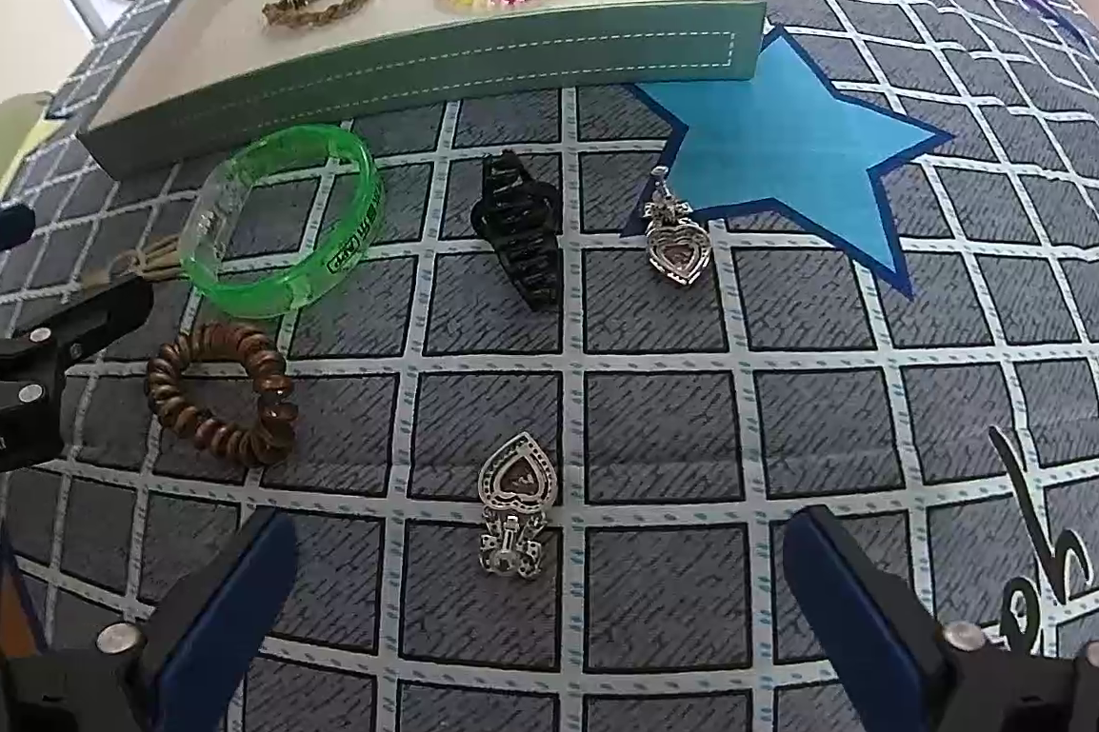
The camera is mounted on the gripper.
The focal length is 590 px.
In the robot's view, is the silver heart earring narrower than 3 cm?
yes
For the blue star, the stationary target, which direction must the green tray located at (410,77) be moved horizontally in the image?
right
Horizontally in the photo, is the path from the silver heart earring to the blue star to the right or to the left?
right
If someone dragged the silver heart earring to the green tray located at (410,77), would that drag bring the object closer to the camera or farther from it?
farther
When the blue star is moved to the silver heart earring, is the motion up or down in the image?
down
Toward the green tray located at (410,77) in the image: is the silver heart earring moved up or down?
up
